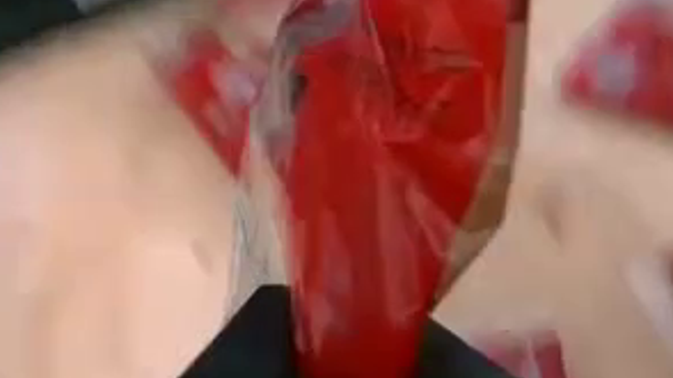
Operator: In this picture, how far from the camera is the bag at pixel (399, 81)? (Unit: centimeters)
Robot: Looks like 8.8cm.
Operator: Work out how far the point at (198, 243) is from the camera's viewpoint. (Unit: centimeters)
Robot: I'd say 29.5cm.
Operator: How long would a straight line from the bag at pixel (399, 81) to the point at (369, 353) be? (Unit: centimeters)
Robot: 3.1cm
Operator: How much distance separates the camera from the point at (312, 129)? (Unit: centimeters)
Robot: Approximately 8.9cm.
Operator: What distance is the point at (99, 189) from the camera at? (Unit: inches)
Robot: About 13.0in from the camera.
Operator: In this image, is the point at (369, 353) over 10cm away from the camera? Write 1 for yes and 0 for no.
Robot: 0
